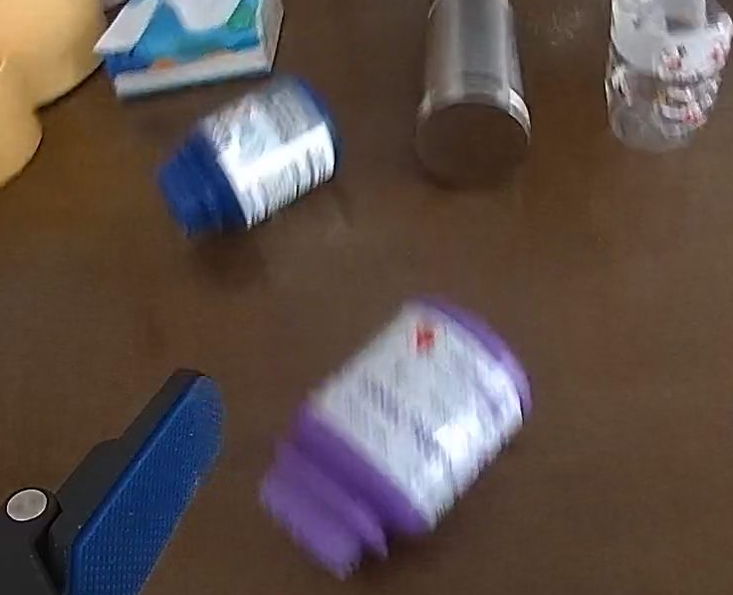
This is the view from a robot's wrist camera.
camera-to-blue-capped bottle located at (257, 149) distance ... 12.1 in.
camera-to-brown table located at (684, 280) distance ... 11.0 in.
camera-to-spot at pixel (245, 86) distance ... 17.3 in.
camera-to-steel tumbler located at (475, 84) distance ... 11.9 in.
